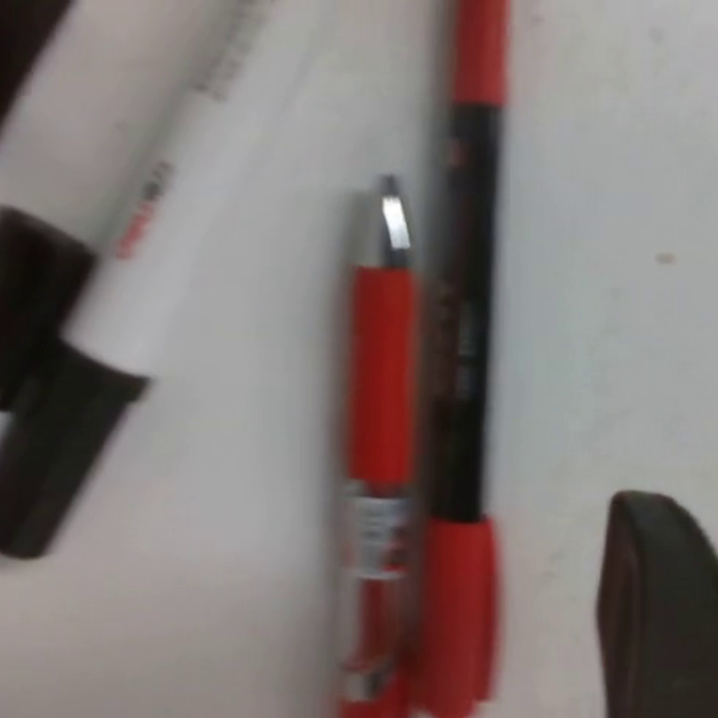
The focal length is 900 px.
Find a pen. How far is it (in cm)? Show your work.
Pixel: (376, 512)
Edges: (347, 446), (409, 448)
Size in pixels = √((409 - 347)² + (448 - 446)²) = 62 px
Actual size ≈ 1.1 cm
Distance = focal length × actual size / size in pixels = 900 × 1.1 / 62 = 16.0 cm
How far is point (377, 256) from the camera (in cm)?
15.5
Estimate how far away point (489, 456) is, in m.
0.165
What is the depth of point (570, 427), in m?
0.166
